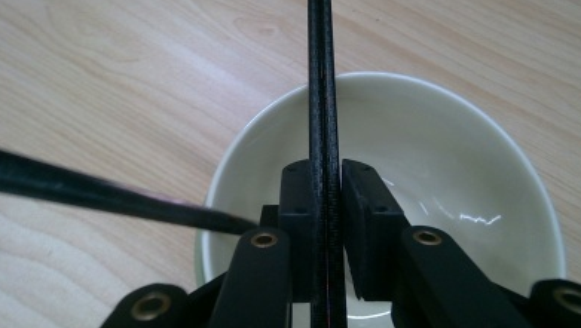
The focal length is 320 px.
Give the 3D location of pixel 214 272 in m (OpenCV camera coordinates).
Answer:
(-0.023, 0.033, 0.099)

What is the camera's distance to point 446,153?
13.9 centimetres

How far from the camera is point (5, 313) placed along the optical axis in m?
0.16

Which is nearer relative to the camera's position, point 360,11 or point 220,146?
point 220,146

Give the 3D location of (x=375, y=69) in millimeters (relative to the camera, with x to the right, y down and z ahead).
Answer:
(55, -62, 209)

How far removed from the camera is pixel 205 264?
0.329 ft

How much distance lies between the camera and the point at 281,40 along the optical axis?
0.700ft

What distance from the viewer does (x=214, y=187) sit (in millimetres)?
110

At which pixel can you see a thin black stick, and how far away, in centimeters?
(321,58), 10.2 centimeters

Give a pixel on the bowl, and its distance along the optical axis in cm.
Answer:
(443, 147), 13.8 cm

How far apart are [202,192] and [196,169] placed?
0.01 meters

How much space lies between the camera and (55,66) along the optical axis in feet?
0.67

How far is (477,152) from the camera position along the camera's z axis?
0.419 ft

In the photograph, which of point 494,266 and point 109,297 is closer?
point 494,266

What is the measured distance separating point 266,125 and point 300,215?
0.179ft

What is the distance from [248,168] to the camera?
0.12 m

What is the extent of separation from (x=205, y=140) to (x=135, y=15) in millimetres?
104

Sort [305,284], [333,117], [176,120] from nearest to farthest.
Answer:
[305,284]
[333,117]
[176,120]

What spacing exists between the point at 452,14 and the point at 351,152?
0.483 feet
